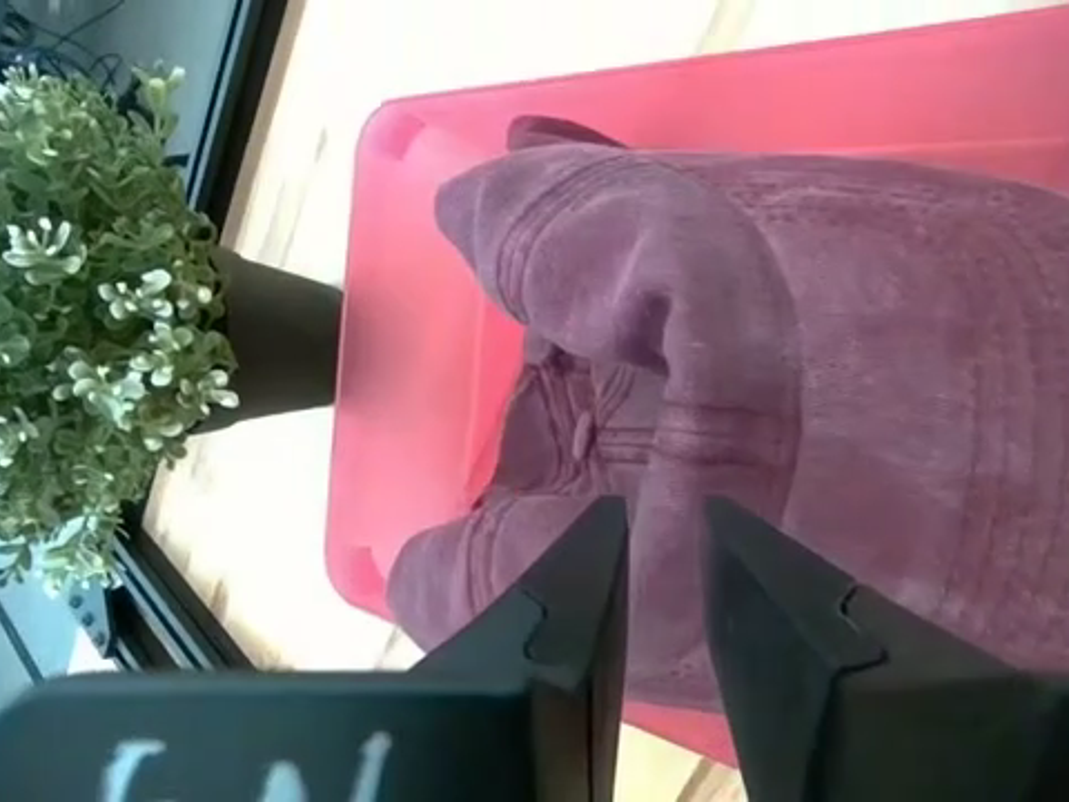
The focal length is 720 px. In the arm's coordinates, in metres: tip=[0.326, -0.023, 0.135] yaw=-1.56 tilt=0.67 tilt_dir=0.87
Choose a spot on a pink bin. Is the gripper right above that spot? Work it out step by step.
Pink bin: pixel (776, 90)
Where the gripper would land: (865, 491)
Gap right in the image ≈ -0.009 m
Gap up in the image ≈ 0.112 m
Image right, in the arm's axes = (cos(yaw), sin(yaw)) = (cos(-1.56), sin(-1.56)) = (0.011, -1.000)
Image up, in the arm's axes = (-sin(yaw), cos(yaw)) = (1.000, 0.011)
Move = gap right × image right + gap up × image up = -0.009 × (0.011, -1.000) + 0.112 × (1.000, 0.011) = (0.112, 0.010) m
Target = tip + move = (0.326, -0.023) + (0.112, 0.010) = (0.438, -0.013) m
Distance to move = √(0.112² + 0.010²) = 0.112 m
Lined up (within 0.02 m)? 0.112 ≥ 0.02, so no
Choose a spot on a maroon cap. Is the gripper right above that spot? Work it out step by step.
Maroon cap: pixel (887, 355)
Where the gripper would land: (865, 491)
Gap right in the image ≈ 0.022 m
Gap up in the image ≈ 0.033 m
Image right, in the arm's axes = (cos(yaw), sin(yaw)) = (cos(-1.56), sin(-1.56)) = (0.011, -1.000)
Image up, in the arm's axes = (-sin(yaw), cos(yaw)) = (1.000, 0.011)
Move = gap right × image right + gap up × image up = 0.022 × (0.011, -1.000) + 0.033 × (1.000, 0.011) = (0.033, -0.022) m
Target = tip + move = (0.326, -0.023) + (0.033, -0.022) = (0.359, -0.045) m
Distance to move = √(0.033² + (-0.022)²) = 0.040 m
Lined up (within 0.02 m)? 0.040 ≥ 0.02, so no
